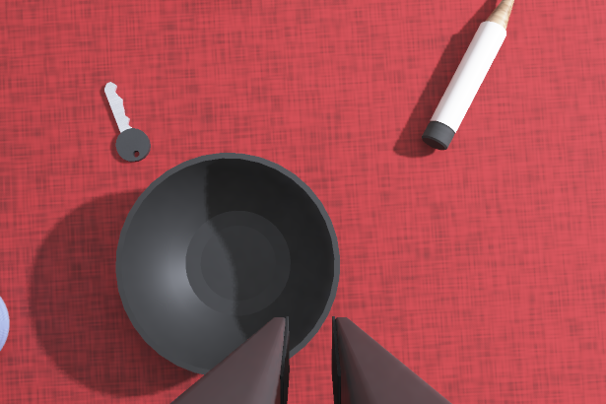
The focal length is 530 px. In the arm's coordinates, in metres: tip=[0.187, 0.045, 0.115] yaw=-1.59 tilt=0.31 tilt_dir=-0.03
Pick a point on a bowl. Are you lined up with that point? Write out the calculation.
Bowl: at (226, 258)
Spot straight below the gripper: (309, 300)
Error right in the picture ~ -0.048 m
Error up in the picture ~ 0.023 m
Picture right, in the arm's axes = (cos(yaw), sin(yaw)) = (cos(-1.59), sin(-1.59)) = (-0.019, -1.000)
Picture up, in the arm's axes = (-sin(yaw), cos(yaw)) = (1.000, -0.019)
Move = error right * picture right + error up * picture up = -0.048 * (-0.019, -1.000) + 0.023 * (1.000, -0.019) = (0.024, 0.048) m
New position = tip + move = (0.187, 0.045) + (0.024, 0.048) = (0.211, 0.093) m
Length of the move = sqrt(0.024**2 + 0.048**2) = 0.054 m
Lined up (within 0.02 m)? 0.054 >= 0.02, so no
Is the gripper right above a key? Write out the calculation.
Key: at (127, 134)
Spot straight below the gripper: (309, 300)
Error right in the picture ~ -0.109 m
Error up in the picture ~ 0.097 m
Picture right, in the arm's axes = (cos(yaw), sin(yaw)) = (cos(-1.59), sin(-1.59)) = (-0.019, -1.000)
Picture up, in the arm's axes = (-sin(yaw), cos(yaw)) = (1.000, -0.019)
Move = error right * picture right + error up * picture up = -0.109 * (-0.019, -1.000) + 0.097 * (1.000, -0.019) = (0.099, 0.107) m
New position = tip + move = (0.187, 0.045) + (0.099, 0.107) = (0.286, 0.152) m
Length of the move = sqrt(0.099**2 + 0.107**2) = 0.146 m
Lined up (within 0.02 m)? 0.146 >= 0.02, so no
